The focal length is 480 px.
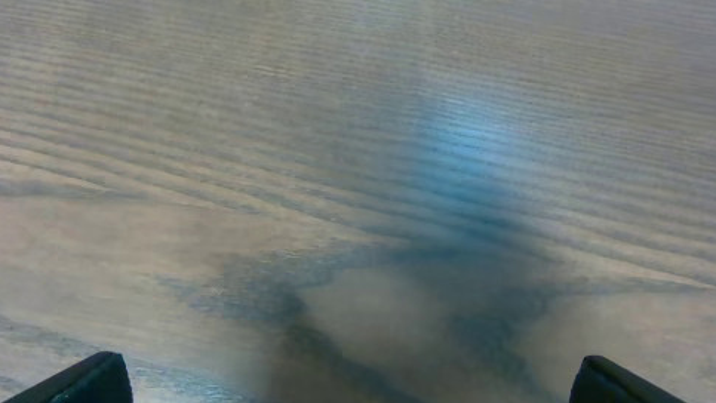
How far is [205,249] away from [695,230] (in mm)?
219

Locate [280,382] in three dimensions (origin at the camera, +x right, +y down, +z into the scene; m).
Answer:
(-0.030, 0.069, 0.182)

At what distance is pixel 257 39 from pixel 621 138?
191mm

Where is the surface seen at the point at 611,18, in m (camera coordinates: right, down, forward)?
(0.142, -0.103, 0.273)

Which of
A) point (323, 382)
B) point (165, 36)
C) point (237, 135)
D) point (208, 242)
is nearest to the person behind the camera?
point (323, 382)

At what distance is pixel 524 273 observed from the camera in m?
0.207

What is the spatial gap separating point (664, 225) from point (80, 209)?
0.856 feet

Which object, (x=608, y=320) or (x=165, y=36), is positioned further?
(x=165, y=36)

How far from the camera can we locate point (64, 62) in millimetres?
240

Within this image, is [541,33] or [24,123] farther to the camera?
[541,33]

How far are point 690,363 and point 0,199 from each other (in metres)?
0.299

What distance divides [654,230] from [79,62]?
0.288 m

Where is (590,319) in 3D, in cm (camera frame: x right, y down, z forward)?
(9.6, 4.9, 20.0)

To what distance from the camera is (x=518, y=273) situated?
0.677ft

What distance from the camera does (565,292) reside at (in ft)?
0.669

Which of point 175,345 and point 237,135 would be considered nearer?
point 175,345

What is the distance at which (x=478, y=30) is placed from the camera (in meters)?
0.264

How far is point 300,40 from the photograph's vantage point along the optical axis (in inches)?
10.00

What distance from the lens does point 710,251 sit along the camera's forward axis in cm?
21.6

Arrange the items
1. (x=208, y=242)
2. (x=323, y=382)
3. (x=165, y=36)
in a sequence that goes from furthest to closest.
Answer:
(x=165, y=36), (x=208, y=242), (x=323, y=382)

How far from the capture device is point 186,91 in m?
0.237

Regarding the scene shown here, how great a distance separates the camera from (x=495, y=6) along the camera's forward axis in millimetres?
272

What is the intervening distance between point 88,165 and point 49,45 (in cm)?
7.9
